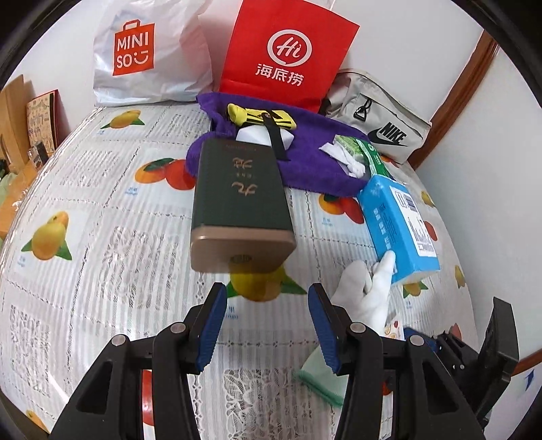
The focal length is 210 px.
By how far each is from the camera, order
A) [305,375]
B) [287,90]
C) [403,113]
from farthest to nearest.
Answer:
[403,113] → [287,90] → [305,375]

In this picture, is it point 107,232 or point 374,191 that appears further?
point 374,191

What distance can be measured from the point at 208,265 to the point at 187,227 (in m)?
0.055

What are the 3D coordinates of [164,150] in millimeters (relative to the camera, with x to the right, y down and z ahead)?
(-144, -118, 247)

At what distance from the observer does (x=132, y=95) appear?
0.862 feet

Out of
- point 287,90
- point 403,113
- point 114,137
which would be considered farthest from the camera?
point 403,113

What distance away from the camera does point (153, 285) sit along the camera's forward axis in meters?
0.160

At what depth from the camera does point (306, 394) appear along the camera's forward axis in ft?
0.483

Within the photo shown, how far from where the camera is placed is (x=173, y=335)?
2.74 inches

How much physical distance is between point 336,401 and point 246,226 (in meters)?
0.183

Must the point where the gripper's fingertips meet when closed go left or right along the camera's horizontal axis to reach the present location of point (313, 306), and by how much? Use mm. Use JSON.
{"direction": "right", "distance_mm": 25}

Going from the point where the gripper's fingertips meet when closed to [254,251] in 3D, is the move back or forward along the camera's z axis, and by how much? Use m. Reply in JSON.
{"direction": "forward", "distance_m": 0.030}

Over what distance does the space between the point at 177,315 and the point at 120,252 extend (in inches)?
3.25

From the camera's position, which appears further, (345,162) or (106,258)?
(345,162)

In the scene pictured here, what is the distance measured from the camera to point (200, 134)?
28.5 cm

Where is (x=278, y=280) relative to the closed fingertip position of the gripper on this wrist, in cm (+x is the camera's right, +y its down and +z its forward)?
(1.1, 1.0, 7.2)

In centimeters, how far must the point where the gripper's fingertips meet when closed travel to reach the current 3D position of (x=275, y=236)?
4.1

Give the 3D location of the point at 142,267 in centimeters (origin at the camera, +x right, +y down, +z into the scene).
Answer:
(-11.4, 3.0, 16.4)

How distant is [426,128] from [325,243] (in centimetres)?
56.0

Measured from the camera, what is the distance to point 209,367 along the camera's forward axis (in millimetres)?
140

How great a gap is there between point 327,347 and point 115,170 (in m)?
0.288

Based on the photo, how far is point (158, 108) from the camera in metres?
0.298

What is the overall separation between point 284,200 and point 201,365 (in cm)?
14.0

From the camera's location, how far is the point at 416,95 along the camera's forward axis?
0.436 metres

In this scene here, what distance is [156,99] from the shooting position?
284mm

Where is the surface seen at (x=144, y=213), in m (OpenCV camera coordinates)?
(-0.130, -0.023, 0.192)

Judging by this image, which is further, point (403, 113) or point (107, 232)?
point (403, 113)
